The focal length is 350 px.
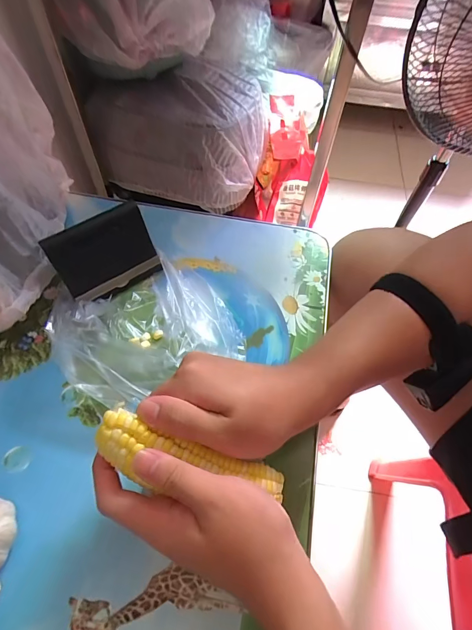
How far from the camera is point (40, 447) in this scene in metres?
0.294

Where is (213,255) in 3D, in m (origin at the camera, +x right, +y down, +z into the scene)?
(-0.026, -0.070, 0.411)

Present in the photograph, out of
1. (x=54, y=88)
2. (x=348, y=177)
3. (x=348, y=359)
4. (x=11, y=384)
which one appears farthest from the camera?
(x=348, y=177)

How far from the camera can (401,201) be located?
1476mm

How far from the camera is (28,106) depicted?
40.1 centimetres

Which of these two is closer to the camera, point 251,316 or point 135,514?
point 135,514

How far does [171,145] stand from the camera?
68.6 centimetres

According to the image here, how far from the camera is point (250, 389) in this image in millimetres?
225

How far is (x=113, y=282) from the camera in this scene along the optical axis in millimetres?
372

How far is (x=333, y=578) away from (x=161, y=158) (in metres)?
0.883

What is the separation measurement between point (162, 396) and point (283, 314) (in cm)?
18.2

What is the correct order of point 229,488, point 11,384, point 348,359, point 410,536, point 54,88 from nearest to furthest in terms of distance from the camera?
1. point 229,488
2. point 348,359
3. point 11,384
4. point 54,88
5. point 410,536

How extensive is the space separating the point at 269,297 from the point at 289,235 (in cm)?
9.8

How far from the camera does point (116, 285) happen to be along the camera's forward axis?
37.2cm

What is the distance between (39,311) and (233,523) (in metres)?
0.298

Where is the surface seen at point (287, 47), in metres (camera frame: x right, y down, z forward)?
(0.177, -0.911, 1.185)

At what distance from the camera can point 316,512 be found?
2.343 feet

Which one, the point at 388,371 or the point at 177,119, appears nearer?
the point at 388,371

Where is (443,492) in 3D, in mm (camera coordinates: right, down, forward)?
(300, 255, 502)

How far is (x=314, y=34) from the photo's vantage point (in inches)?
48.19

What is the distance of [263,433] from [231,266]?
0.739 ft

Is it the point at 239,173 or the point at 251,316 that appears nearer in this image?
the point at 251,316

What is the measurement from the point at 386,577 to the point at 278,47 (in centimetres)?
144.8
